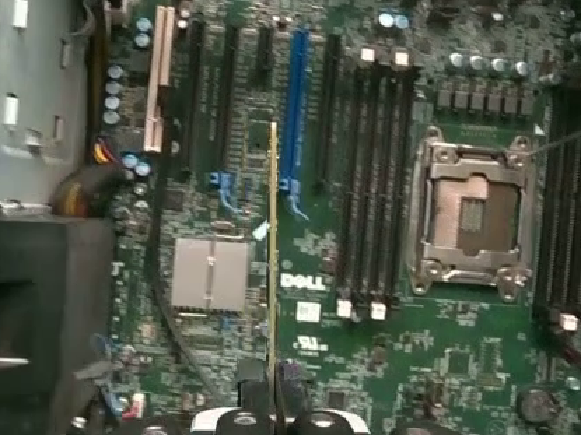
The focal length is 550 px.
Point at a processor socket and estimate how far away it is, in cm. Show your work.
Position in the image: (472, 214)
Opposite edges: (466, 283), (479, 147)
Apparent span = √((479 - 466)² + (283 - 147)²) = 137 px
Real span ≈ 8.4 cm
Distance from the camera = focal length · real span / apparent span = 550 · 8.4 / 137 = 33.7 cm
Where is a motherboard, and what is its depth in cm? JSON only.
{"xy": [437, 241], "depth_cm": 33.6}
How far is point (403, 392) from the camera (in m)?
0.339
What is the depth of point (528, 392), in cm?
33.6
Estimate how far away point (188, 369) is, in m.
0.337
